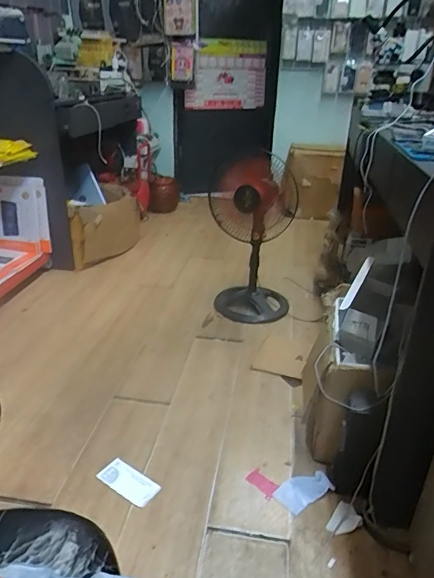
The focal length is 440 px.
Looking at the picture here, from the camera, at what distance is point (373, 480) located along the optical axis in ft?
3.38

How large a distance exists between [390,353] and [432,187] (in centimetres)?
77.3

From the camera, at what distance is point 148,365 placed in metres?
1.75

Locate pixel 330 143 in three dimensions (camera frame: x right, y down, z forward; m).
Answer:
(0.707, -0.907, 2.757)

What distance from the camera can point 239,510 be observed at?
1.04m

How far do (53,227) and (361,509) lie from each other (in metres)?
1.77

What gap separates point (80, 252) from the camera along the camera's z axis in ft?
7.17

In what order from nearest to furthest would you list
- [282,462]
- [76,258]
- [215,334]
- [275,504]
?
[275,504] < [282,462] < [215,334] < [76,258]

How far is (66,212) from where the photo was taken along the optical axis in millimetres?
2149

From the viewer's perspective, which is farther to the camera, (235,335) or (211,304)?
(211,304)

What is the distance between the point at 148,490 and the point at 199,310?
985mm

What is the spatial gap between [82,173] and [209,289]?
1.07 metres

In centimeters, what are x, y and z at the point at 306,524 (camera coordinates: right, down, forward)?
(20.7, 54.6, 102.8)

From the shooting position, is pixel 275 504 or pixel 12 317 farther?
pixel 12 317

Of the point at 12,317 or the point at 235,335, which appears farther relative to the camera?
the point at 12,317

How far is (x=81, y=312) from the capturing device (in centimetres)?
211.7

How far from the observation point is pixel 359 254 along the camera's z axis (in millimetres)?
1603

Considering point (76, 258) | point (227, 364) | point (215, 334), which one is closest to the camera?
point (227, 364)

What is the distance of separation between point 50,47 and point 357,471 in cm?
262.6

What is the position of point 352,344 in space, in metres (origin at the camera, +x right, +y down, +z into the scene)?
(0.374, 0.154, 1.224)

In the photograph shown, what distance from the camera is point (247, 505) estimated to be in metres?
1.06

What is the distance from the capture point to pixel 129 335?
6.329ft

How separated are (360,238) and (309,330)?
41.9 centimetres
